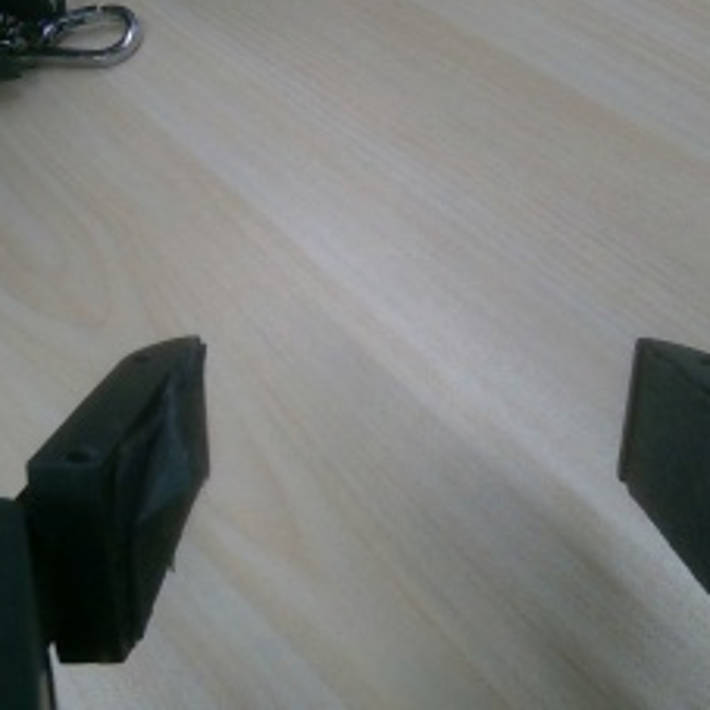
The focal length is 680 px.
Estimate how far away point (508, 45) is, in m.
0.188
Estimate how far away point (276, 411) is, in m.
0.149
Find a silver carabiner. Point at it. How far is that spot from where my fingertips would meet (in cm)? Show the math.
Where the fingertips would meet: pixel (406, 374), depth ≈ 11.2 cm
Silver carabiner: pixel (48, 54), depth ≈ 21.4 cm
Forward = object depth − fingertip depth = 21.4 − 11.2 = 10.2 cm
Right of the fingertips ≈ -10.5 cm
Down from the fingertips ≈ -9.5 cm
Distance = √(forward² + right² + down²) = √(10.2² + (-10.5)² + (-9.5)²) = 17.5 cm
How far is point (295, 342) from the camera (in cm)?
15.6
